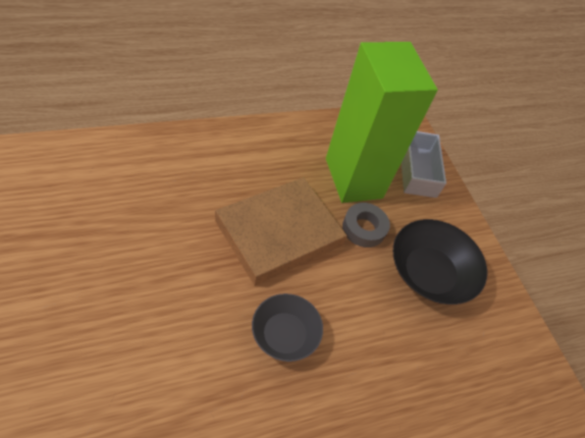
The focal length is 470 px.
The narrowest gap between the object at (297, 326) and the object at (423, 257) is 116 mm.
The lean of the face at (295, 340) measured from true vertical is 90°.
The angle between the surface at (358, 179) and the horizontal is 90°.
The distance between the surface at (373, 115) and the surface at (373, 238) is 166 mm.
